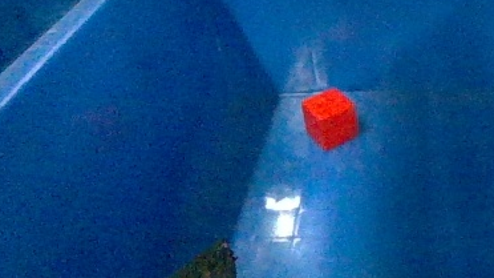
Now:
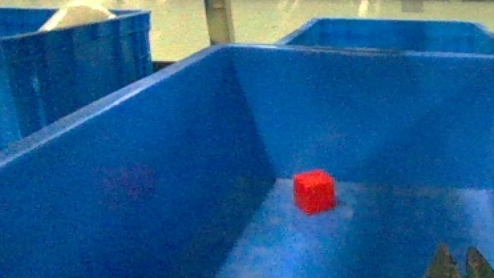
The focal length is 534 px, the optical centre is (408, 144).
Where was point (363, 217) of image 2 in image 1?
[395, 148]
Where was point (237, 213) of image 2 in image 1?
[236, 155]
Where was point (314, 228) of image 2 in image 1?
[337, 170]
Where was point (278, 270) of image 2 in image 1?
[300, 245]
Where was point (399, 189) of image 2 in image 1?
[434, 96]
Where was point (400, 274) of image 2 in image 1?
[455, 238]
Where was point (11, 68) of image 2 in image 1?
out of view
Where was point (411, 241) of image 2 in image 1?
[460, 180]
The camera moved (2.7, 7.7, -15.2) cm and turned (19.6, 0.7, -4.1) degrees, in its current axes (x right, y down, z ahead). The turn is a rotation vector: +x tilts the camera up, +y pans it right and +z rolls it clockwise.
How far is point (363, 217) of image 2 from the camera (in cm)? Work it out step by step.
Same point in image 1: (395, 148)
Lens distortion: small
Without the rotation = (395, 148) rotated by (-19.6, -0.7, 4.1) degrees = (380, 337)
Shift in y = 337 - 217 = 120 px
Pixels from centre = 337 - 144 = 193 px
Depth = (focal length * move down - pixels from centre * move ahead) / shift = (534 * 7.7 - 193 * (-15.2)) / 120 = (4111.8 - (-2933.6)) / 120 = 7045.4 / 120 = 58.7 cm
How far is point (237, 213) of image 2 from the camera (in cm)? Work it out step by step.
Same point in image 1: (236, 155)
Lens distortion: small
Without the rotation = (236, 155) rotated by (-19.6, -0.7, 4.1) degrees = (210, 333)
Shift in y = 333 - 213 = 120 px
Pixels from centre = 333 - 144 = 189 px
Depth = (focal length * move down - pixels from centre * move ahead) / shift = (534 * 7.7 - 189 * (-15.2)) / 120 = (4111.8 - (-2872.8)) / 120 = 6984.6 / 120 = 58.2 cm
